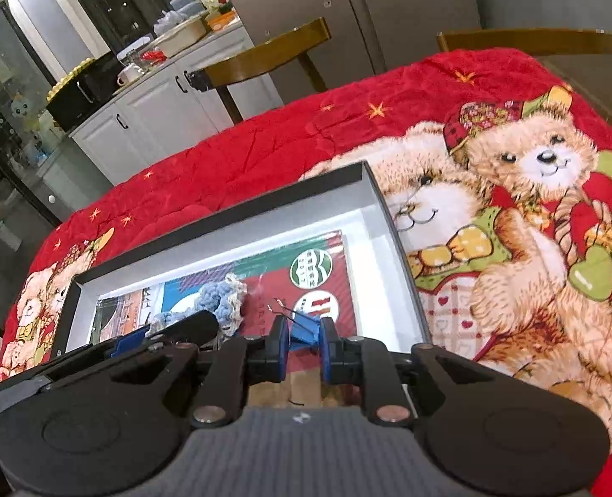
The spot at pixel (416, 188) or the spot at pixel (531, 329): which one is nearer the camera?
spot at pixel (531, 329)

The spot at pixel (119, 319) vs the spot at pixel (565, 242): is the first one nearer the camera?
No.

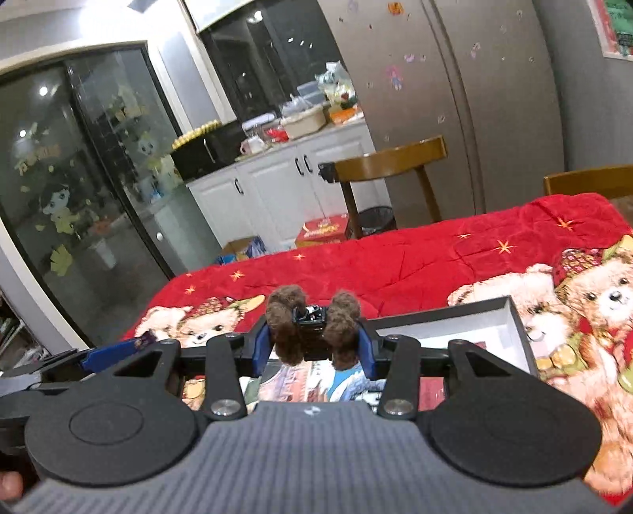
The spot at pixel (126, 118) or the spot at pixel (301, 457): which one is nearer the camera?
spot at pixel (301, 457)

The spot at pixel (117, 166) vs the spot at pixel (529, 126): is the first one nearer the camera?
No.

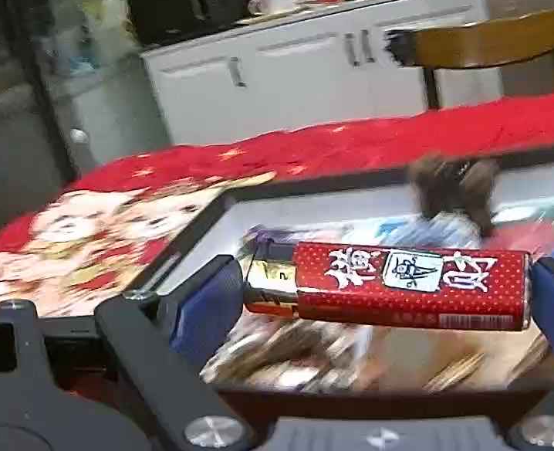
The spot at pixel (29, 136) or the spot at pixel (315, 170): which one is nearer the camera?
spot at pixel (315, 170)

The spot at pixel (78, 246) vs the spot at pixel (147, 174): is the first one nearer the camera?
Yes.

